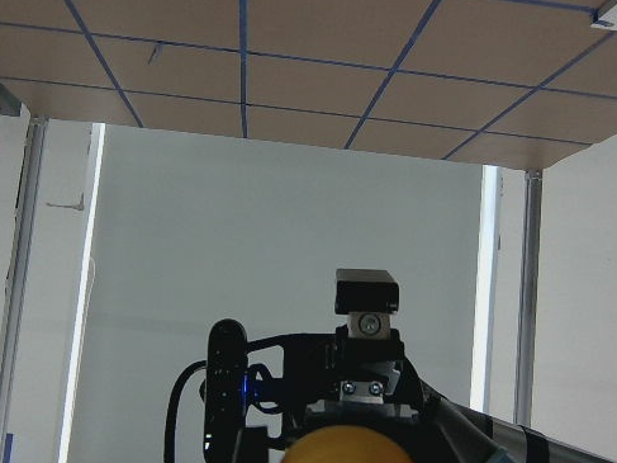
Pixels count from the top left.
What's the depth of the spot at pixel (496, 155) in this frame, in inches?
The camera is 54.8 in from the spot at pixel (496, 155).
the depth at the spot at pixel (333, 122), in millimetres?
Approximately 1232 mm.
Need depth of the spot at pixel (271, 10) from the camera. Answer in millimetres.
795 mm or so.
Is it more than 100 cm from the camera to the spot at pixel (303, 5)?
no
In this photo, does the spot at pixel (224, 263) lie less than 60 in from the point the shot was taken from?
no
